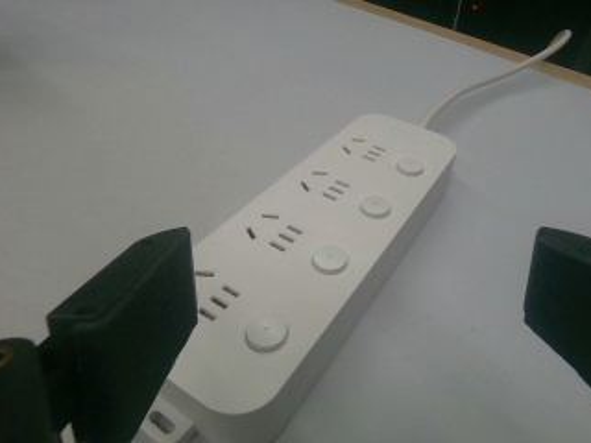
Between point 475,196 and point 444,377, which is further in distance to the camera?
point 475,196

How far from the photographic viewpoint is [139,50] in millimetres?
407

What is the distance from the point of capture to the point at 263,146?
28.4 centimetres

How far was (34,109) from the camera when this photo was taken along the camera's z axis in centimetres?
31.0

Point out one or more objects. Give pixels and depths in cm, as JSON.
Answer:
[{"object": "round button", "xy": [266, 333], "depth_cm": 13.9}]

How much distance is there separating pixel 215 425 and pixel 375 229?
4.03 inches

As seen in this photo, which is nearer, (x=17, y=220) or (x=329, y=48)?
(x=17, y=220)

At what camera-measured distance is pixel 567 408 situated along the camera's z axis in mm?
154

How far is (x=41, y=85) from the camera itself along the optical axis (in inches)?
13.40

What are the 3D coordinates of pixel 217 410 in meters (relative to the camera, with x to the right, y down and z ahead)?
(-0.023, 0.057, 0.122)

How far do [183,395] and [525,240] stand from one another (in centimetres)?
19.9

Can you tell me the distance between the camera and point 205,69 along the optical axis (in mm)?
380

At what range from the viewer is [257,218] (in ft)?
0.603

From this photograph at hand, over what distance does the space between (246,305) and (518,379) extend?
117 mm

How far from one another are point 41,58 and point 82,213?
243mm

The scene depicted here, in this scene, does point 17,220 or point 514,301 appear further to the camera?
point 17,220

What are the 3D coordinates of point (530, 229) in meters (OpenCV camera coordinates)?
(0.141, 0.005, 0.232)

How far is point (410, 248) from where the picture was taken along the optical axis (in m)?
0.217
